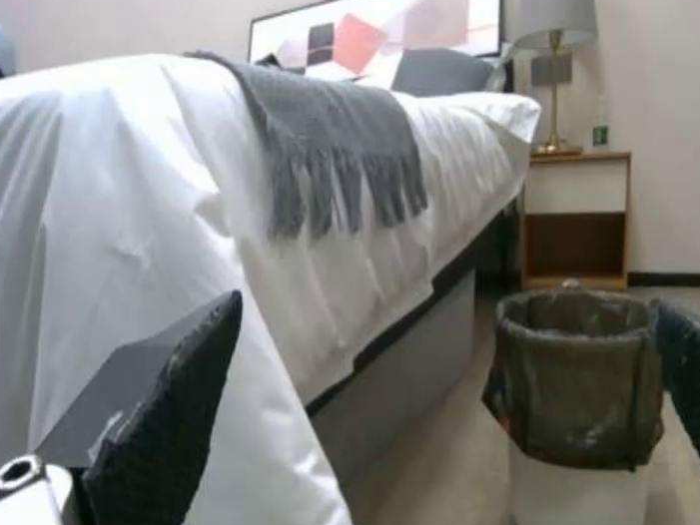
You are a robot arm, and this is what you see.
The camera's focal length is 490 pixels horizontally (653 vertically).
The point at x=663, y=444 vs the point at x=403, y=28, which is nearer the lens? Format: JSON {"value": "point at x=663, y=444"}
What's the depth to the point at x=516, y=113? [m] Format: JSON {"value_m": 1.493}
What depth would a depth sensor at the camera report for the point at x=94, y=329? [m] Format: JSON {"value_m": 0.359}
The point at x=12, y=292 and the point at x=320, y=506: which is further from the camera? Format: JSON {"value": "point at x=12, y=292"}
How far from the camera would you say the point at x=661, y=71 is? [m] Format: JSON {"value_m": 1.734}
